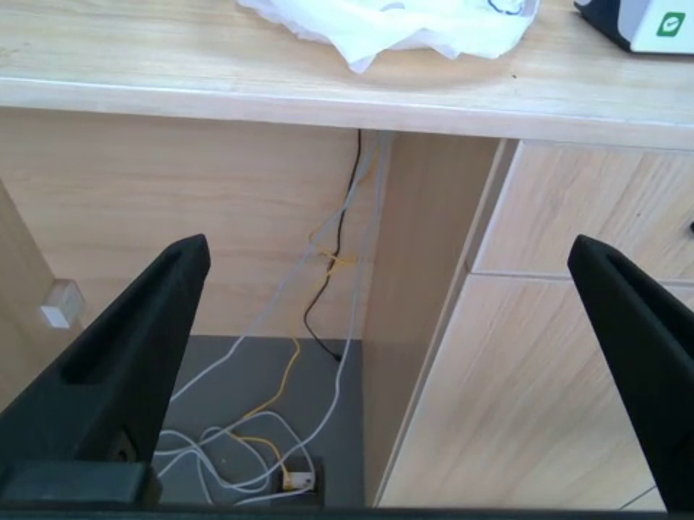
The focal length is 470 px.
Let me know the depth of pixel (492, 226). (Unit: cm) 34.9 centimeters
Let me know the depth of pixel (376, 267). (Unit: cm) 100.1 centimeters
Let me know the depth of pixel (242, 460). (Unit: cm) 106.7 centimeters
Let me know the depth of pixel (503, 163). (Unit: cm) 31.9 centimeters
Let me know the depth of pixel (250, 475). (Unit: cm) 104.8 centimeters
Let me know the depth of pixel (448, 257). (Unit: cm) 43.7 centimeters
